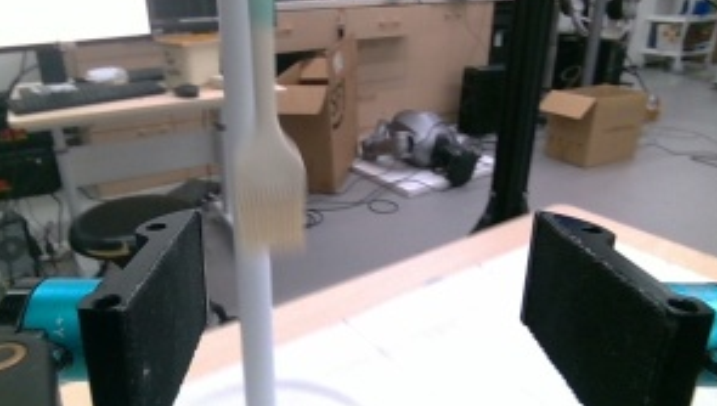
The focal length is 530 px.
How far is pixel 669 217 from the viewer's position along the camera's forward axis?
2289mm

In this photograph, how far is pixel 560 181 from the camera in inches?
105.53

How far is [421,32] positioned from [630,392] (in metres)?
3.241

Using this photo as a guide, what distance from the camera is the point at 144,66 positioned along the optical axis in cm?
202.5

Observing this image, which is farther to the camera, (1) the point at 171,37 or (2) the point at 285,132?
(2) the point at 285,132

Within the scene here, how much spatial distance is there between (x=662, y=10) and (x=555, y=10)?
4.750 meters

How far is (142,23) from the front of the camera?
5.450 feet

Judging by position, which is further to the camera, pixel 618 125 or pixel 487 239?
pixel 618 125

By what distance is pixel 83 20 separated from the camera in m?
1.550

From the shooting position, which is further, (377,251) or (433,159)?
(433,159)

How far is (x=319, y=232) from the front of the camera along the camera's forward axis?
216.9 cm

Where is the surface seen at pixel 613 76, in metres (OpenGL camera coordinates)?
(1.747, 0.868, -3.803)

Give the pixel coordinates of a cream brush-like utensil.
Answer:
[271, 188]

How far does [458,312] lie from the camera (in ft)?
1.900

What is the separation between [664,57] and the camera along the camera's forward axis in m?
5.408

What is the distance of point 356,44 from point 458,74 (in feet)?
2.976

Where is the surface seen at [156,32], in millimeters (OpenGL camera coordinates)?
(-690, 581, -1757)

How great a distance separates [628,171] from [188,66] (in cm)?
226.7
